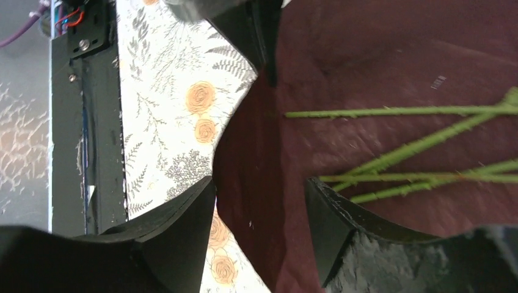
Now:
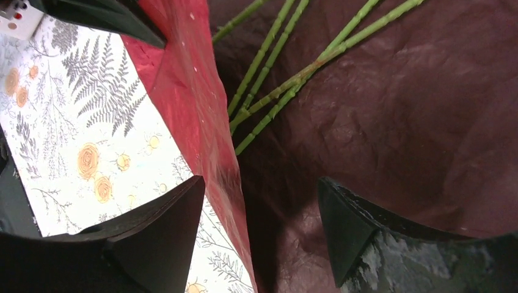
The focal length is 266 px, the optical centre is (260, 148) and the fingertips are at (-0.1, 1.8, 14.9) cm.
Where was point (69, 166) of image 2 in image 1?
[178, 90]
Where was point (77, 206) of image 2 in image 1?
[171, 129]
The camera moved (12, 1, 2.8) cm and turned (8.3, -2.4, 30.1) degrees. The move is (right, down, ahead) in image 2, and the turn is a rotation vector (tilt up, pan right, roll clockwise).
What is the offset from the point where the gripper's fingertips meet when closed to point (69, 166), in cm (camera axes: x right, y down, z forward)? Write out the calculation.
In image 1: (178, 90)
Lens distortion: small
With the camera's turn undone = (178, 90) rotated by (-8.3, 2.4, -30.1) degrees = (182, 173)
Parallax in x = 182 - 69 = 113 px
Pixels from centre = 182 - 260 = -78 px
Depth = (focal length * move right - pixels from centre * move ahead) / parallax = (266 * 12 - (-78) * 2.8) / 113 = (3192 - (-218.4)) / 113 = 3410.4 / 113 = 30.2 cm
Right of the camera = (x - centre x) * depth / focal length = (69 - 260) * 30.2 / 266 = -21.7 cm
Down from the camera = (y - centre y) * depth / focal length = (166 - 148) * 30.2 / 266 = 2.0 cm
From the fingertips = (right, down, depth) - fingertips = (-21.7, 2.0, 30.2) - (-0.1, 1.8, 14.9) = (-21.6, 0.2, 15.3) cm
Would closing now pinch that exact spot? no
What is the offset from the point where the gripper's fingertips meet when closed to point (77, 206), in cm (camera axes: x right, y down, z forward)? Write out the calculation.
In image 1: (171, 129)
Lens distortion: small
With the camera's turn undone = (171, 129) rotated by (-8.3, 2.4, -30.1) degrees = (194, 210)
Parallax in x = 194 - 77 = 117 px
Pixels from centre = 194 - 260 = -66 px
Depth = (focal length * move right - pixels from centre * move ahead) / parallax = (266 * 12 - (-66) * 2.8) / 117 = (3192 - (-184.8)) / 117 = 3376.8 / 117 = 28.9 cm
Right of the camera: about -20.1 cm
Down from the camera: about 6.4 cm
From the fingertips = (right, down, depth) - fingertips = (-20.1, 6.4, 28.9) - (-0.1, 1.8, 14.9) = (-20.0, 4.6, 14.0) cm
Would closing now pinch that exact spot? no
